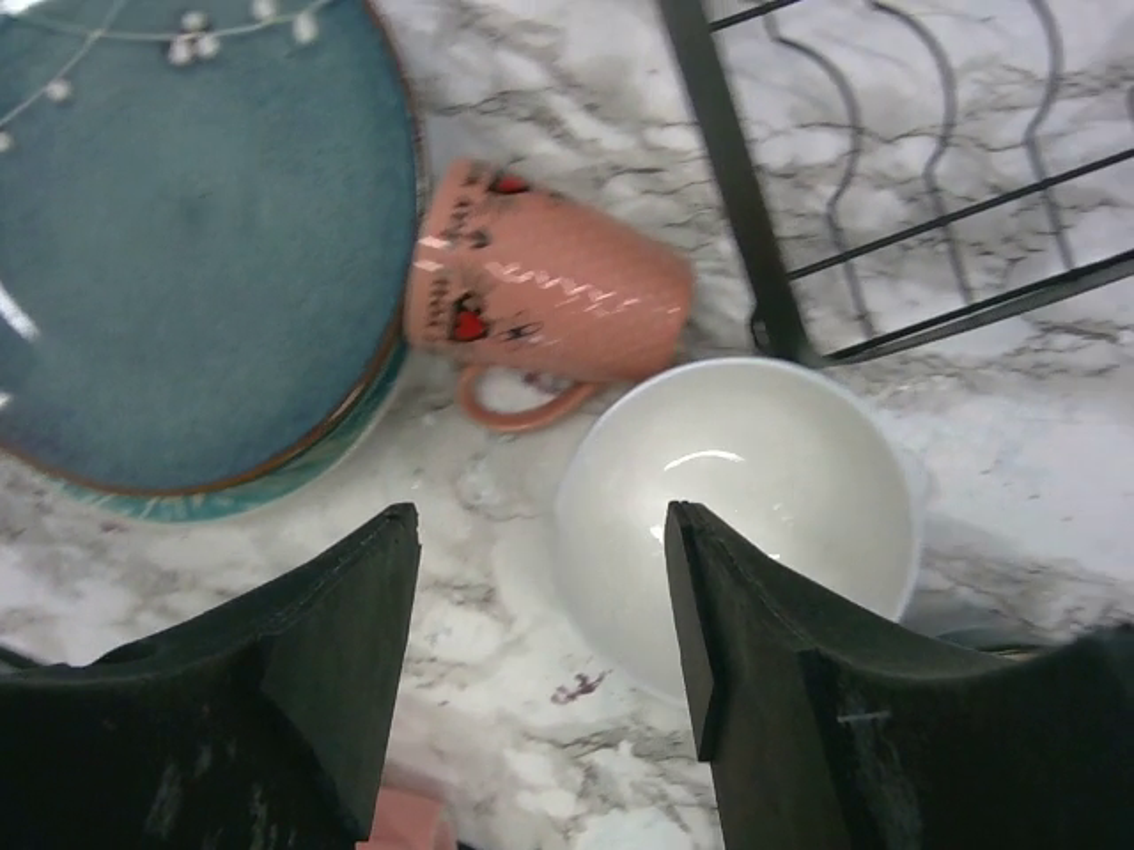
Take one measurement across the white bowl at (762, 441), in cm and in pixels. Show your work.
Physical size ≈ 11.7 cm
Opposite edges: (556, 581), (895, 451)
Size in the image = √((895 − 556)² + (581 − 451)²) = 363 px
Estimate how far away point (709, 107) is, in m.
0.211
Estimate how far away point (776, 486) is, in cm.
28.3
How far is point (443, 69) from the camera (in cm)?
27.6
